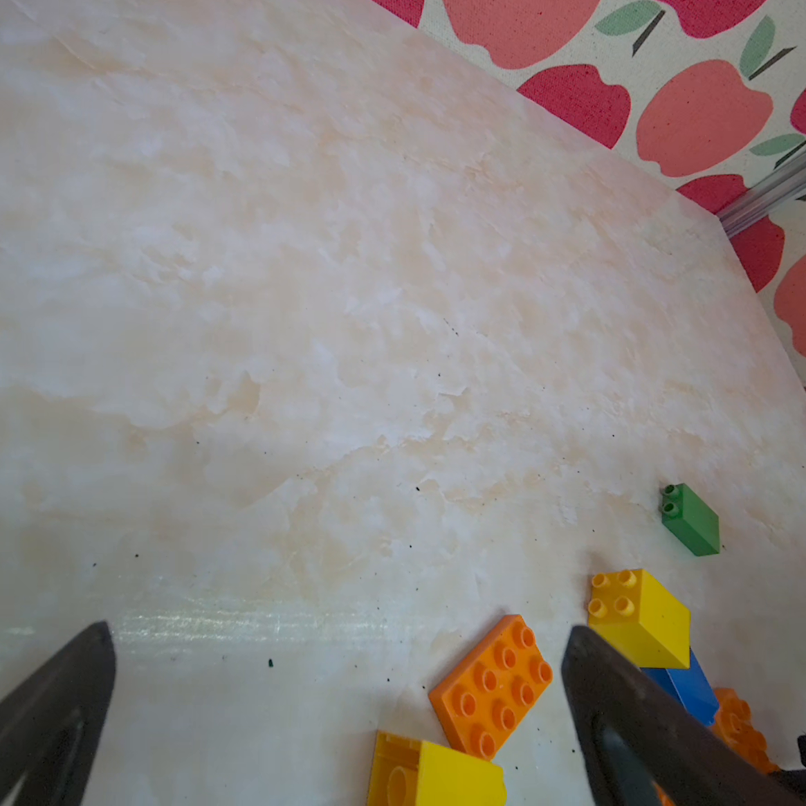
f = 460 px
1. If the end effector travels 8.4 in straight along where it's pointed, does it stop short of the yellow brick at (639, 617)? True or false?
False
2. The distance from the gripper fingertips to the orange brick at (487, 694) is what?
6.1 in
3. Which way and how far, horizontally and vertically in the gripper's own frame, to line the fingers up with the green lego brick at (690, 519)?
Right 9.9 in; down 5.7 in
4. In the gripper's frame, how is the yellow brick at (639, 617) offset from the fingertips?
Right 6.3 in; down 5.0 in; forward 4.1 in
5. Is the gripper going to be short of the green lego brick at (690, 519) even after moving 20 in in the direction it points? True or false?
False
